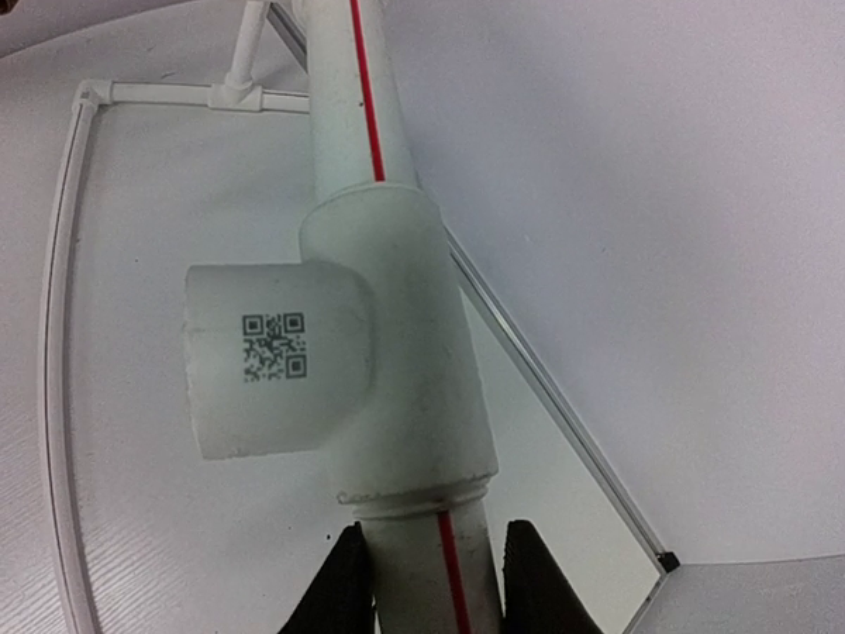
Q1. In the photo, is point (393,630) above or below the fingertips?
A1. below

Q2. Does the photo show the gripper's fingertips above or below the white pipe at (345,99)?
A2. below

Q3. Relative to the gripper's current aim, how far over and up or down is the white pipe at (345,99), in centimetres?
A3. 2.6 cm left, then 8.1 cm up

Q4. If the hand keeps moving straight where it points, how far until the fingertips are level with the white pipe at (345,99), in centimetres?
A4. about 6.3 cm

